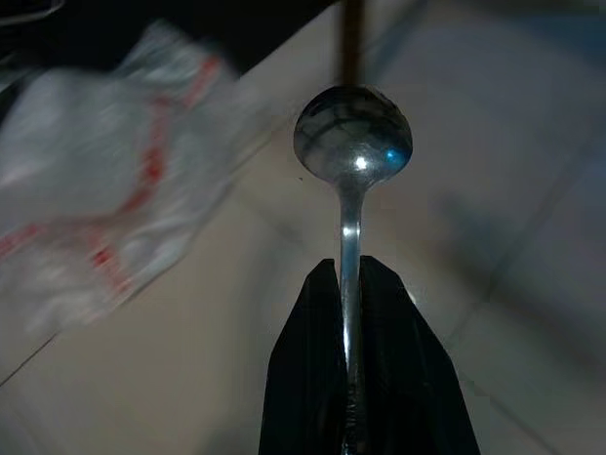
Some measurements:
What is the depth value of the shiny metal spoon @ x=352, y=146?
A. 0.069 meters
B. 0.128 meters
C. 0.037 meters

B

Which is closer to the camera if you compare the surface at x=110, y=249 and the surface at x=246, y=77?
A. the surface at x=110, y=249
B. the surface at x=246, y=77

A

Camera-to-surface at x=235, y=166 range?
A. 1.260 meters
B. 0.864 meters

B

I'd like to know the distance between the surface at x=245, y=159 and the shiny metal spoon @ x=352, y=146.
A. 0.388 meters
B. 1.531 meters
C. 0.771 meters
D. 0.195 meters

C

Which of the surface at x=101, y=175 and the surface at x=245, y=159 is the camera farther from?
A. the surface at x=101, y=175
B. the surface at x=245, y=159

B

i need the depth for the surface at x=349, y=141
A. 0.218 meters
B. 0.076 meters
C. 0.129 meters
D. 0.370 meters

C

